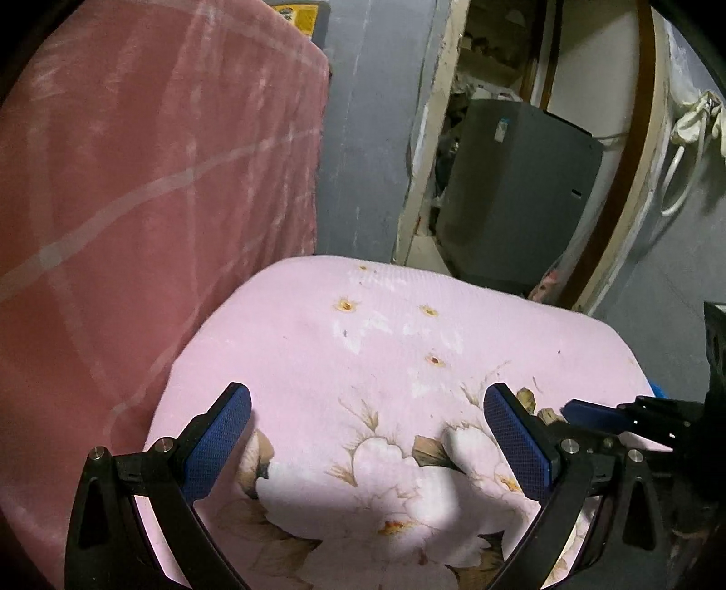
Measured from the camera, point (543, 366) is 0.20 m away.
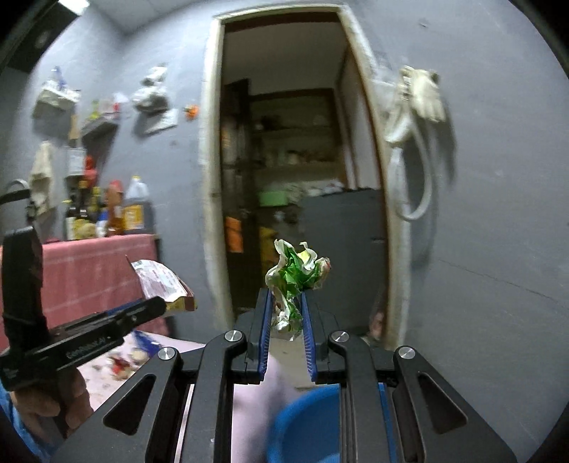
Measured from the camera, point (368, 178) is 1.49 m away.
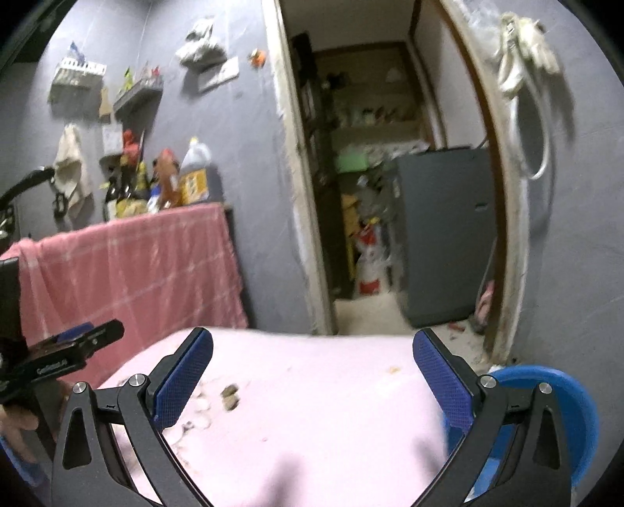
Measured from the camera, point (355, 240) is 1.62 m away.
